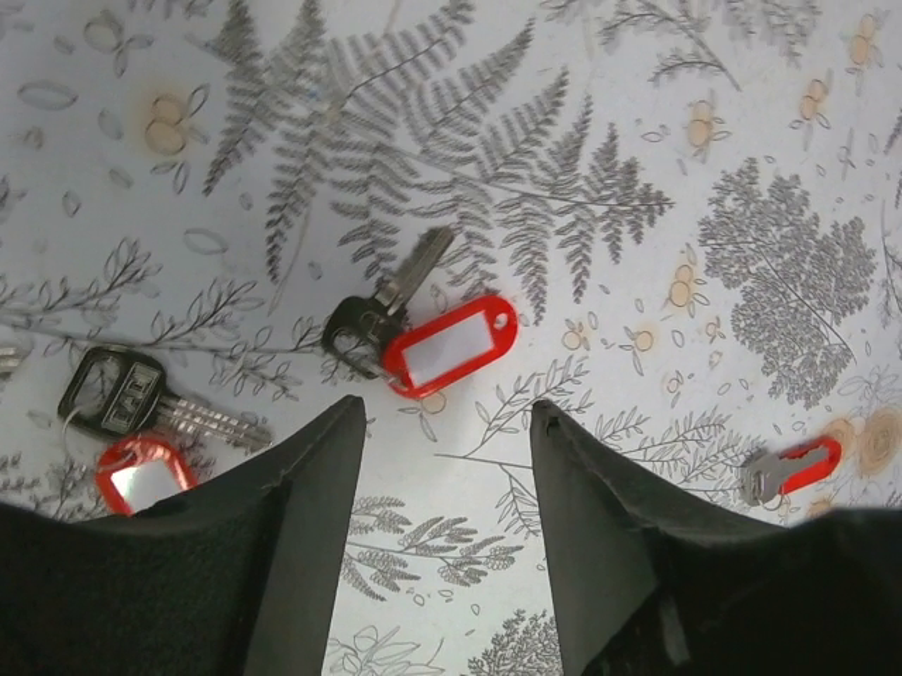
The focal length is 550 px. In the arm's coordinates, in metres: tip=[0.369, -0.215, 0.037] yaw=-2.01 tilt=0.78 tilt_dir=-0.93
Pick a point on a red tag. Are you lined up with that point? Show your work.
Red tag: at (143, 471)
Spot straight below the gripper: (407, 389)
Error right in the image ≈ -0.075 m
Error up in the image ≈ -0.013 m
Image right, in the arm's axes = (cos(yaw), sin(yaw)) = (cos(-2.01), sin(-2.01)) = (-0.425, -0.905)
Image up, in the arm's axes = (-sin(yaw), cos(yaw)) = (0.905, -0.425)
Move = error right · image right + error up · image up = -0.075 · (-0.425, -0.905) + (-0.013) · (0.905, -0.425) = (0.020, 0.073) m
New position = tip + move = (0.369, -0.215) + (0.020, 0.073) = (0.389, -0.142) m
Length of the move = √(0.020² + 0.073²) = 0.076 m
Lined up (within 0.02 m)? 0.076 ≥ 0.02, so no
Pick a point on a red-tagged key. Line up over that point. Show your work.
Red-tagged key: at (443, 351)
Spot straight below the gripper: (407, 389)
Error right in the image ≈ 0.012 m
Error up in the image ≈ 0.011 m
Image right, in the arm's axes = (cos(yaw), sin(yaw)) = (cos(-2.01), sin(-2.01)) = (-0.425, -0.905)
Image up, in the arm's axes = (-sin(yaw), cos(yaw)) = (0.905, -0.425)
Move = error right · image right + error up · image up = 0.012 · (-0.425, -0.905) + 0.011 · (0.905, -0.425) = (0.005, -0.016) m
New position = tip + move = (0.369, -0.215) + (0.005, -0.016) = (0.374, -0.231) m
Length of the move = √(0.005² + (-0.016)²) = 0.017 m
Lined up already (within 0.02 m)? 0.017 < 0.02, so yes
